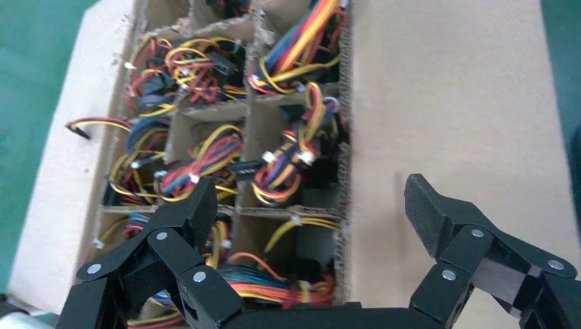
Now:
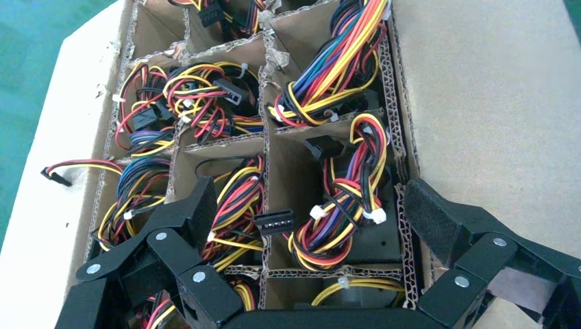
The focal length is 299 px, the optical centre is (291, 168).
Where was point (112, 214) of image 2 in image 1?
[123, 164]
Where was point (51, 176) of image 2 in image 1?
[74, 129]
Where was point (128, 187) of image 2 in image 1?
[135, 142]
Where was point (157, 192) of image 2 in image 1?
[159, 148]
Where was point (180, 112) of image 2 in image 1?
[179, 79]
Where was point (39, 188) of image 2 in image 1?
[64, 138]
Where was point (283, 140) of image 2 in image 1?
[262, 106]
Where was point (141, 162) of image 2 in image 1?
[146, 122]
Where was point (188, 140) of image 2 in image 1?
[186, 104]
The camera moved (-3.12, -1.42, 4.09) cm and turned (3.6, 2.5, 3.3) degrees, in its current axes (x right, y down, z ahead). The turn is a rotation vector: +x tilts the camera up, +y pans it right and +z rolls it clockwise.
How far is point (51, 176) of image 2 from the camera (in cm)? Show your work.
Same point in image 1: (74, 129)
Lens distortion: small
With the camera's turn undone = (74, 129) rotated by (-3.6, -2.5, -3.3) degrees = (53, 160)
Disparity in y = 160 - 176 = -16 px
Pixels from centre = 160 - 168 = -8 px
Depth = (focal length · move down - pixels from centre · move ahead) / disparity = (299 · (-1.42) - (-8) · 4.09) / (-16) = (-424.58 - (-32.72)) / (-16) = -391.86 / (-16) = 24.5 cm
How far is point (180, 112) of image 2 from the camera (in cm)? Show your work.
Same point in image 1: (179, 79)
Lens distortion: small
With the camera's turn undone = (179, 79) rotated by (-3.6, -2.5, -3.3) degrees = (161, 105)
Disparity in x = 161 - 180 = -19 px
Pixels from centre = 161 - 291 = -130 px
Depth = (focal length · move right - pixels from centre · move ahead) / disparity = (299 · (-3.12) - (-130) · 4.09) / (-19) = (-932.88 - (-531.7)) / (-19) = -401.18 / (-19) = 21.1 cm
